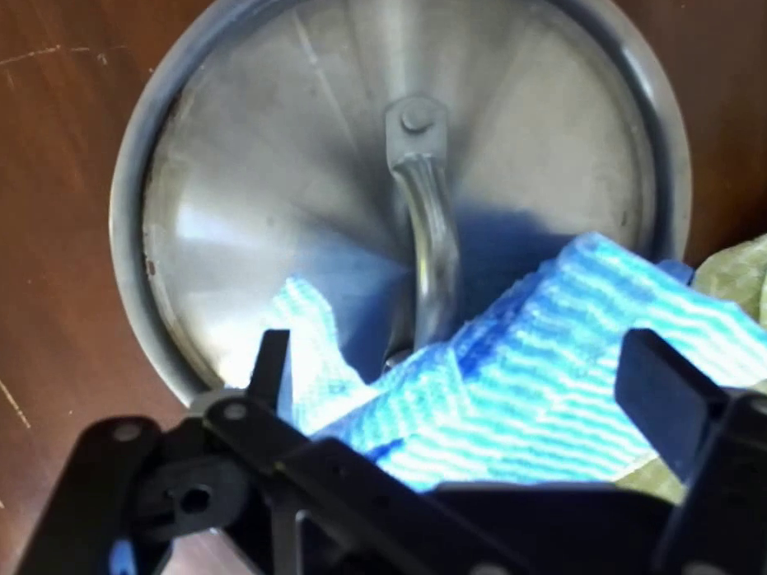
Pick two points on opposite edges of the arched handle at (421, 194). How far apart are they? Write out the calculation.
True size ≈ 7.2 cm
Opposite edges: (413, 95), (434, 341)
Apparent size = √((434 − 413)² + (341 − 95)²) = 247 px
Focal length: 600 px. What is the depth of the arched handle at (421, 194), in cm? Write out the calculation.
Distance = focal length × true size ÷ apparent size = 600 × 7.2 ÷ 247 = 17.5 cm
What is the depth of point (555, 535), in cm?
8.6
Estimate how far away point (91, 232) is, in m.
0.28
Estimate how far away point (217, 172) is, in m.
0.19
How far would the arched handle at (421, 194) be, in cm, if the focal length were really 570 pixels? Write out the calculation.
Distance = focal length × true size ÷ apparent size = 570 × 7.2 ÷ 247 = 16.6 cm
